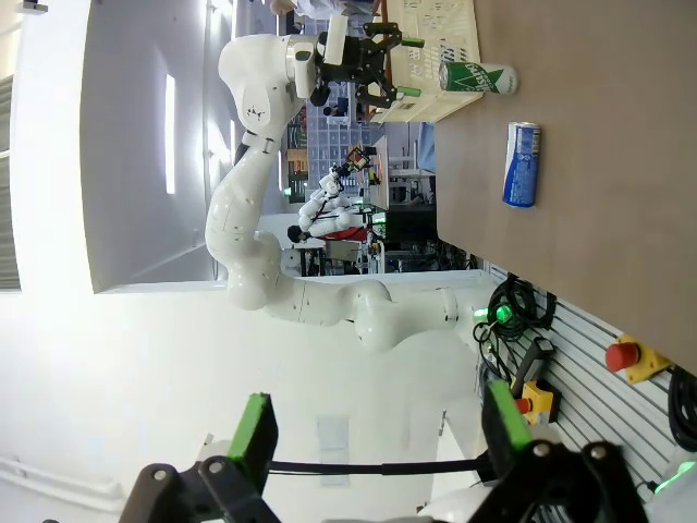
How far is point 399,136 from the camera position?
478.8 cm

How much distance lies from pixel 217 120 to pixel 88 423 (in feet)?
11.012

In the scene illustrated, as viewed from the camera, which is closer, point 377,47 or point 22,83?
point 377,47

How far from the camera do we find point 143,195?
98.25 inches

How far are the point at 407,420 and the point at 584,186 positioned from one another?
6.452ft

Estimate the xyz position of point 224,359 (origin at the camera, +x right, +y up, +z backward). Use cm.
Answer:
(-60.4, -45.5, -200.8)

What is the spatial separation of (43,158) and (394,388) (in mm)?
2380

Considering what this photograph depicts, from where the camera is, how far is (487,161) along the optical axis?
31.60 inches

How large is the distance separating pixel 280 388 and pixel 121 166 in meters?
1.685

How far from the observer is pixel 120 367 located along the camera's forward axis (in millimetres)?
1982

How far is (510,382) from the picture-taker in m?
0.874

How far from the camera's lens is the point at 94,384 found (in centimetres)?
199.8

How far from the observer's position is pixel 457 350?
2.089 metres

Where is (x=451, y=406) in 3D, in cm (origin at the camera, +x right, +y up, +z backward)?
(36.2, -43.1, -119.4)

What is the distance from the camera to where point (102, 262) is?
199.1 centimetres

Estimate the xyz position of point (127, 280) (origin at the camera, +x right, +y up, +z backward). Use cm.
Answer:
(-133.6, -4.8, -227.1)

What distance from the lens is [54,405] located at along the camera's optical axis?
2022 mm

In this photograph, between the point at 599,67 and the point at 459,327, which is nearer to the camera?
the point at 599,67

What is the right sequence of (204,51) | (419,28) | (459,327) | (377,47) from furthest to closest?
(204,51) > (459,327) > (419,28) > (377,47)

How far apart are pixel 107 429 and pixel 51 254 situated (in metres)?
1.138

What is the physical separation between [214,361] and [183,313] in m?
0.303

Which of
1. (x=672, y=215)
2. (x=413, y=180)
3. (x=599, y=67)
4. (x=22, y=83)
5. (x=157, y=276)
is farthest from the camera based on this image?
(x=413, y=180)

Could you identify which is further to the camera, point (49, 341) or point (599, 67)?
point (49, 341)
